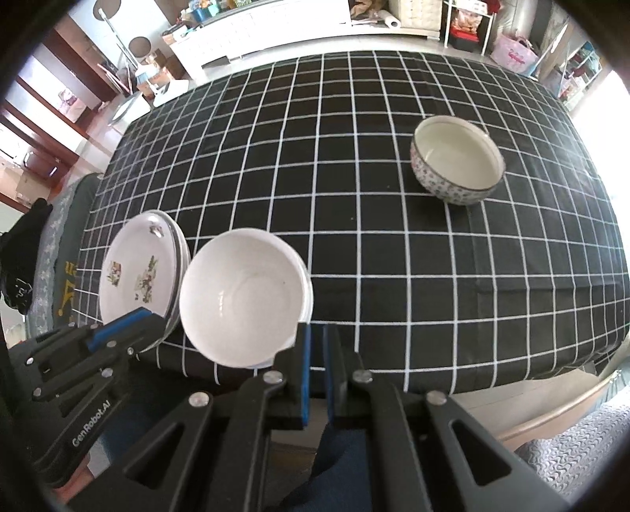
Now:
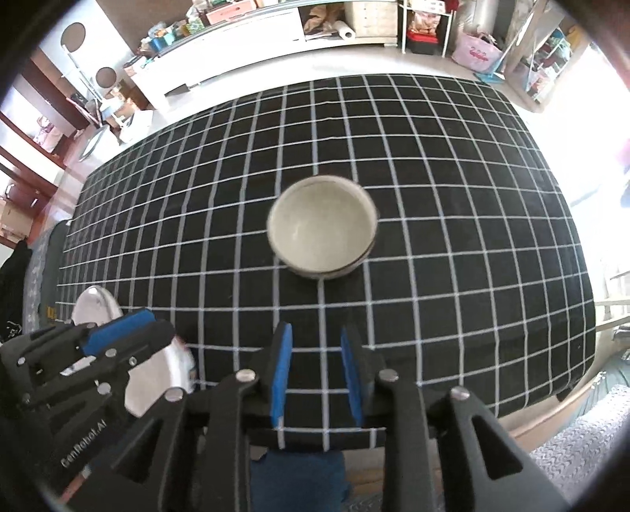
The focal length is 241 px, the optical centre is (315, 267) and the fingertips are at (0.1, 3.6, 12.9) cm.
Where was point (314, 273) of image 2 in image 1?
[467, 190]
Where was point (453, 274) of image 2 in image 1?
[541, 223]
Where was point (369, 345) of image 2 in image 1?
[492, 275]
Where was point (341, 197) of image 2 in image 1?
[467, 138]
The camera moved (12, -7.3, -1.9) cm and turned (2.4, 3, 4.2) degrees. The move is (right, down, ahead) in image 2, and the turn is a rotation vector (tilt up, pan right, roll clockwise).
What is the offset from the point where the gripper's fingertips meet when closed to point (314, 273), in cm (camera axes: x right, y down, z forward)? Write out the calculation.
Same point in image 1: (467, 190)
Lens distortion: too large to triangulate
Estimated depth ≈ 21.4 cm
Right of the camera = (x − centre x) × depth / focal length = (314 − 315) × 21.4 / 241 = -0.1 cm
Down from the camera = (y − centre y) × depth / focal length = (273 − 267) × 21.4 / 241 = 0.5 cm
Offset = (right, down, depth) − fingertips = (-0.1, 0.5, 21.4) − (0.1, 3.6, 12.9) = (-0.2, -3.1, 8.5) cm
Would closing now pinch that exact spot? no
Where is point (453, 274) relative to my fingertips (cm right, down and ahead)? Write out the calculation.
Same point in image 1: (541, 223)
Lens distortion: too large to triangulate
Estimated depth ≈ 24.8 cm
Right of the camera ≈ 16.0 cm
Down from the camera ≈ 0.8 cm
Offset = (right, down, depth) − fingertips = (16.0, 0.8, 24.8) − (0.1, 3.6, 12.9) = (15.9, -2.8, 11.9) cm
Would closing now pinch that exact spot? no
